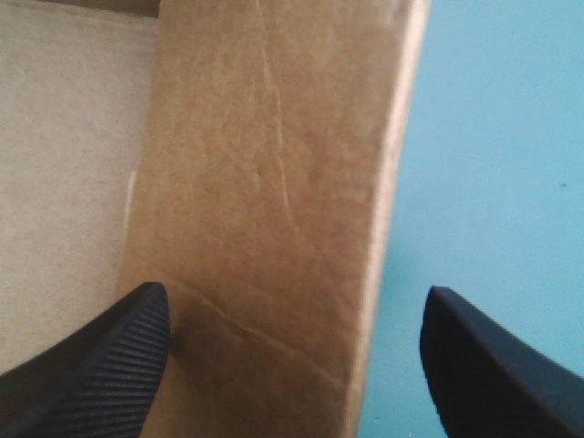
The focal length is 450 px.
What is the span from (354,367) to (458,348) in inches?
1.18

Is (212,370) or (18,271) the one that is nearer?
(212,370)

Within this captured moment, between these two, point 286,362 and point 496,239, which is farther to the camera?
point 496,239

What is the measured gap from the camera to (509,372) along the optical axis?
8.0 cm

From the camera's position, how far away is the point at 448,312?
104mm

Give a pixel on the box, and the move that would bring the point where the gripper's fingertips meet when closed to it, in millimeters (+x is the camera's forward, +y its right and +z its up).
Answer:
[274,137], offset (-20, -5, 46)

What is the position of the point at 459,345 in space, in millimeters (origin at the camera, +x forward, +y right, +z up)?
(99, 37, -32)

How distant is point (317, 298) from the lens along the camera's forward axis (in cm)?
8.9

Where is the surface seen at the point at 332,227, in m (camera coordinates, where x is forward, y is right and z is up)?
(0.088, 0.008, -0.006)

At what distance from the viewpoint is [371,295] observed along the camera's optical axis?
8.2cm

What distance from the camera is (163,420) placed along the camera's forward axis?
0.433ft

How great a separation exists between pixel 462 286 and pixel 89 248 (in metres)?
0.152

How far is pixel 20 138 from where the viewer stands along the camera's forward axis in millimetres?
181

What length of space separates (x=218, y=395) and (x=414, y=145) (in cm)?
12.3

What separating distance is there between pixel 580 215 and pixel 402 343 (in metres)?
0.089

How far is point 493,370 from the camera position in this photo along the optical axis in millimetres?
85

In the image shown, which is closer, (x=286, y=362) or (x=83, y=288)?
(x=286, y=362)

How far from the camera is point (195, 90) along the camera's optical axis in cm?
13.2
